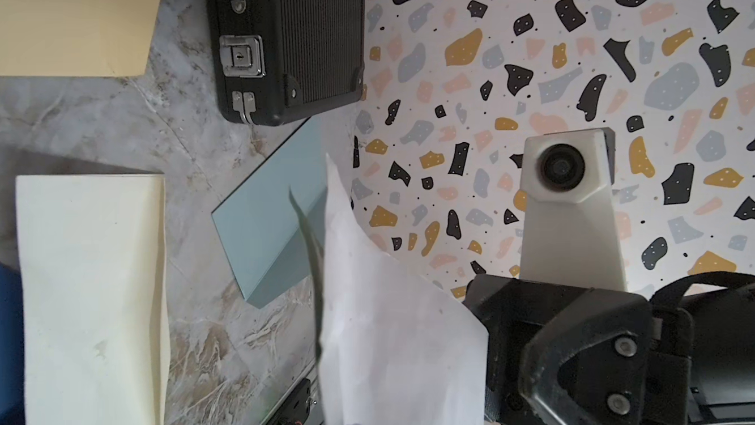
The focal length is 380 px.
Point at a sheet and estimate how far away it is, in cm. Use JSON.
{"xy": [90, 221], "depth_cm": 23.4}
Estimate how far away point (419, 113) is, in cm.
63.2
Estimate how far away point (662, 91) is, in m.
0.519
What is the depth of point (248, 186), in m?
0.386
